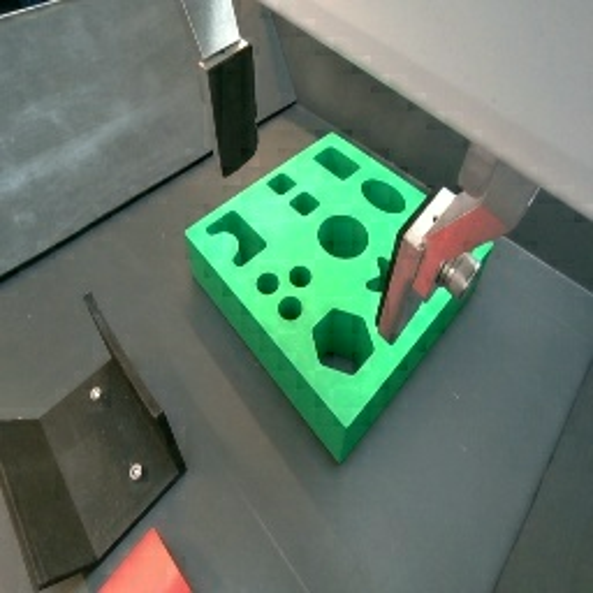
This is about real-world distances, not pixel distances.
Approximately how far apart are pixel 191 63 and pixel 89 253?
26.1 centimetres

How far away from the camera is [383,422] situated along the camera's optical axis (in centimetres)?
32.2

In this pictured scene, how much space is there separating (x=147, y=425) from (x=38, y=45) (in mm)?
393

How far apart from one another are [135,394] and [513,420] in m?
0.333

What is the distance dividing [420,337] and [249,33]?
1.579 ft

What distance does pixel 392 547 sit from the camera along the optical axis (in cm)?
27.0

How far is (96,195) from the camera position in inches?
18.05

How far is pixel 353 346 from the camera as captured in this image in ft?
1.128

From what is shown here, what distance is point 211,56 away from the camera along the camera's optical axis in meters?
0.135

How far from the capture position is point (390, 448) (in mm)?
310

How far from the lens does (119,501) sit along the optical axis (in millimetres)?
282

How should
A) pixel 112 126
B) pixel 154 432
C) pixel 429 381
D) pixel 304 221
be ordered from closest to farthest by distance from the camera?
pixel 154 432
pixel 429 381
pixel 304 221
pixel 112 126

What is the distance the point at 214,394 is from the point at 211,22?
25.6cm

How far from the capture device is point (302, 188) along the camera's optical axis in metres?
0.417

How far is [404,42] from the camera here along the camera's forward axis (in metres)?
0.073

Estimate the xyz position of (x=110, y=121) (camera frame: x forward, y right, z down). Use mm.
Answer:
(475, -238, -174)

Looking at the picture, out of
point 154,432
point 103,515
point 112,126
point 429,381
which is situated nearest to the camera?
point 103,515

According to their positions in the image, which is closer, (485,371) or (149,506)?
(149,506)

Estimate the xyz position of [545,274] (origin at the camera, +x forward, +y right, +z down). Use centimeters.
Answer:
(41.5, 29.6, -1.9)

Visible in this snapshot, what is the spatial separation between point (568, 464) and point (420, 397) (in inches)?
4.57

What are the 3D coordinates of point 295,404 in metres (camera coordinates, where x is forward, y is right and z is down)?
(0.324, 0.005, 0.073)

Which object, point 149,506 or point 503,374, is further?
point 503,374
